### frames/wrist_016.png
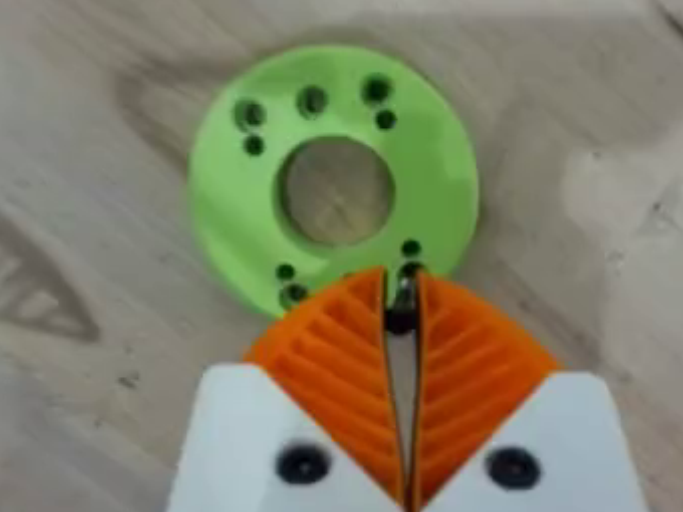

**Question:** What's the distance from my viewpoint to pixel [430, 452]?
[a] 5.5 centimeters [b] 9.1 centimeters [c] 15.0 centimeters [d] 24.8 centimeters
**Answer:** c

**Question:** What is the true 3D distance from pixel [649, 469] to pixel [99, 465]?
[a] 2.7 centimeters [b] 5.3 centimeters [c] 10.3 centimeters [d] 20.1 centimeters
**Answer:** d

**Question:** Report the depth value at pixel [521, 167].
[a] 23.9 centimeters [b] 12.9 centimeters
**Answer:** a

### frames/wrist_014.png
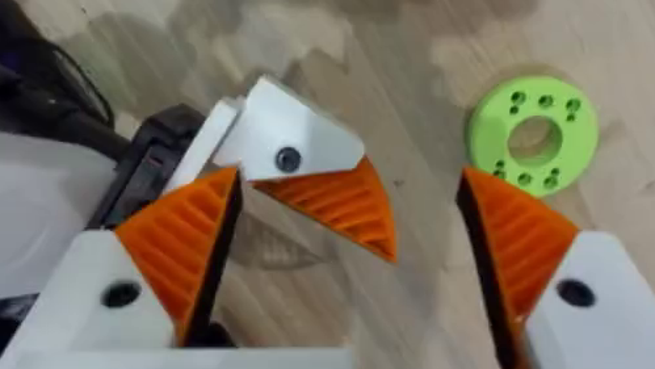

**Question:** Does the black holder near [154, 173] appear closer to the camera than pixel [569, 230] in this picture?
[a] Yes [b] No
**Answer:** b

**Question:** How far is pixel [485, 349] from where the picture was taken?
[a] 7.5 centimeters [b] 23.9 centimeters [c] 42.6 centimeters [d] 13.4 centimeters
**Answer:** c

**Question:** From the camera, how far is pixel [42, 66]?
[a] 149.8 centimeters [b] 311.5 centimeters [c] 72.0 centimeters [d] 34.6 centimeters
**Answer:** d

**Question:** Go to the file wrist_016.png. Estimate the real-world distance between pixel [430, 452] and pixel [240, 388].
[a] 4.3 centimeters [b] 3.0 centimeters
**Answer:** a

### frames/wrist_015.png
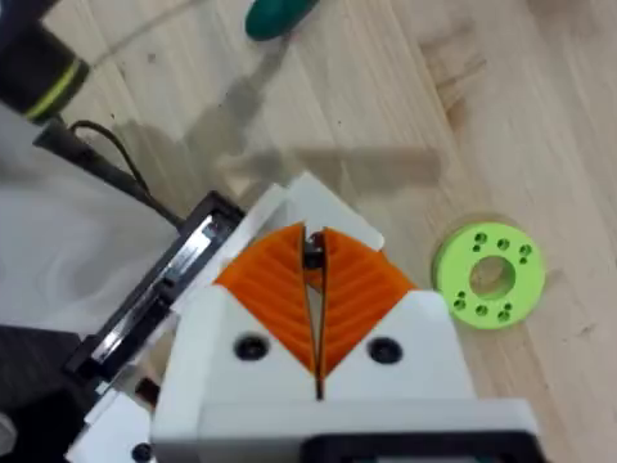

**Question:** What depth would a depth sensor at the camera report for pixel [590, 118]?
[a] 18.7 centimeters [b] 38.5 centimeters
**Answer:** b

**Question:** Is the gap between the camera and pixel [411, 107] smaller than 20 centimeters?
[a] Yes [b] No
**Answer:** b

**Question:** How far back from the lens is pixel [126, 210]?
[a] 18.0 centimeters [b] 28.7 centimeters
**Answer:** a

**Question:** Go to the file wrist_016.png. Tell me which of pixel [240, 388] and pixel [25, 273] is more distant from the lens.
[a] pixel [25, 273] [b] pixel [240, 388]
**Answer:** a

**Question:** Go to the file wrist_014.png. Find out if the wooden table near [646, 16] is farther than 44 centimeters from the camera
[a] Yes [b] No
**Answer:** b

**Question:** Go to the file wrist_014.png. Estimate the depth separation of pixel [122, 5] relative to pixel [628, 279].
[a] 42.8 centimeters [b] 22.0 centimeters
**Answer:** b

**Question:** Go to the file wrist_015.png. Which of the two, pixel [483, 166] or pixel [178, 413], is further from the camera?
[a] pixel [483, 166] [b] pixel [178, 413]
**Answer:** a

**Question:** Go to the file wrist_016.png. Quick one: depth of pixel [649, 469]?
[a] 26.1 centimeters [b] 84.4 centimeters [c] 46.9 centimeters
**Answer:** a

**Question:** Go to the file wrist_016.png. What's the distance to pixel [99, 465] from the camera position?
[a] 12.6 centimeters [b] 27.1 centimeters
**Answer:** b

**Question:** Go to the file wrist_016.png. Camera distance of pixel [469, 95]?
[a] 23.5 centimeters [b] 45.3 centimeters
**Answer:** a

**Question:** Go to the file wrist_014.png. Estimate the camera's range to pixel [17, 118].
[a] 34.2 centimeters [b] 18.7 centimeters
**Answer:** b

